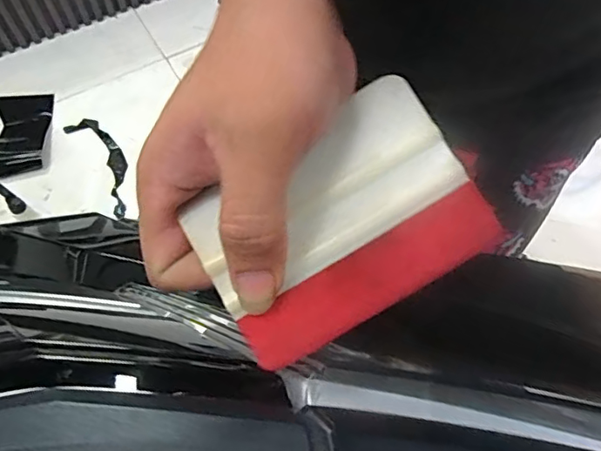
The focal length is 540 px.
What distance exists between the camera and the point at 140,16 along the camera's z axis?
168.7 cm

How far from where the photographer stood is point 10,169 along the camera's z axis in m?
1.422

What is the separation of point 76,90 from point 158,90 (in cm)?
23.1

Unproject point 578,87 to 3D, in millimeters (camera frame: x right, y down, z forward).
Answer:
(193, -96, 373)

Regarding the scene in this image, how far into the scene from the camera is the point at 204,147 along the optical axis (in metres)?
0.190

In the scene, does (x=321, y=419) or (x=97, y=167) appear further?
(x=97, y=167)

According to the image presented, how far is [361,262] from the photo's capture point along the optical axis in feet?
0.656

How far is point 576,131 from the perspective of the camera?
449 millimetres

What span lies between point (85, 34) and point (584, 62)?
164.0 centimetres

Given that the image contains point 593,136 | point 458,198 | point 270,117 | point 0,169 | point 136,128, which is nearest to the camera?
point 270,117

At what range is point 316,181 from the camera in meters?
0.201

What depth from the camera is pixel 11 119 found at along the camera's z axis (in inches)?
59.76

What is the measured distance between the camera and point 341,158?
20.2cm

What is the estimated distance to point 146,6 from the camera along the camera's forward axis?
1.697m

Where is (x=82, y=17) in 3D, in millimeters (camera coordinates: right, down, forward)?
(-665, -633, 1644)

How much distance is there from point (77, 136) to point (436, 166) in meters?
1.474

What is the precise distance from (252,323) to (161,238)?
0.155 ft

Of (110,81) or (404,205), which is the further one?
(110,81)

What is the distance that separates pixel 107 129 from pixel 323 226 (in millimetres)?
1454

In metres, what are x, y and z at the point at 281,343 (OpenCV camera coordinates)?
(-0.007, 0.043, 0.198)

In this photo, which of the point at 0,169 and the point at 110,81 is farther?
the point at 110,81

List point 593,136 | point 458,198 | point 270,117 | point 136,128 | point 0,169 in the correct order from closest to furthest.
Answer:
point 270,117, point 458,198, point 593,136, point 0,169, point 136,128

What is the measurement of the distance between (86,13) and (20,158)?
0.510 metres
